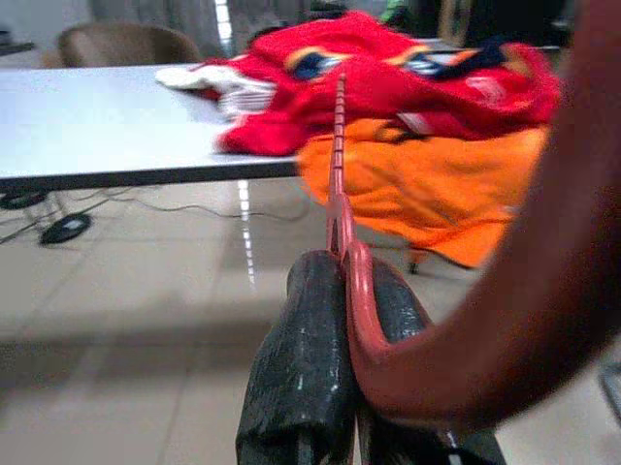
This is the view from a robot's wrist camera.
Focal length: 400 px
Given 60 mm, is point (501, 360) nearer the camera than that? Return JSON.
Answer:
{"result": true}
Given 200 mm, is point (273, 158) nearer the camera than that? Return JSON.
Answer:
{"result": false}
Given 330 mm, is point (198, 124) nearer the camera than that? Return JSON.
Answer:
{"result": false}
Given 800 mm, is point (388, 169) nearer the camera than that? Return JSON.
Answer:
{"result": true}
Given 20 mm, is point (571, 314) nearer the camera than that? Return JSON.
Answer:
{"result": false}
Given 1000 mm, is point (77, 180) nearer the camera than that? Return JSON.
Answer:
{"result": true}
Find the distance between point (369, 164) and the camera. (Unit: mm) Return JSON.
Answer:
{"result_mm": 465}
